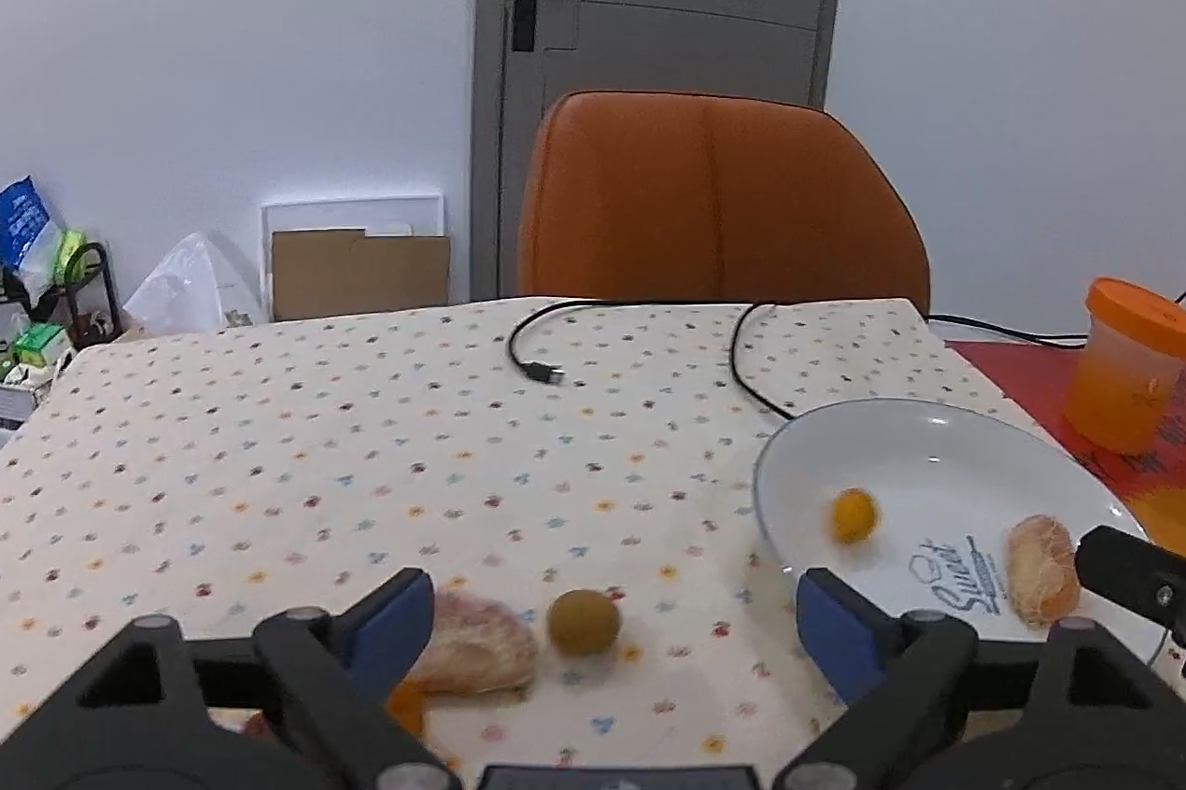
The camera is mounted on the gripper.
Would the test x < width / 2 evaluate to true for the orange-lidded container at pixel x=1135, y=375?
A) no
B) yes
A
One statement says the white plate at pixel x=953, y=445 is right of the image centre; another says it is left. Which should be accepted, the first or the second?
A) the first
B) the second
A
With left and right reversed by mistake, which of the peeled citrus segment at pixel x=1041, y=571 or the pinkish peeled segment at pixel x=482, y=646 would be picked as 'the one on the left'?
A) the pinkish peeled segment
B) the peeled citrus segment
B
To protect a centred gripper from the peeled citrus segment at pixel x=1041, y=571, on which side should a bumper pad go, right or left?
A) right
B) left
A
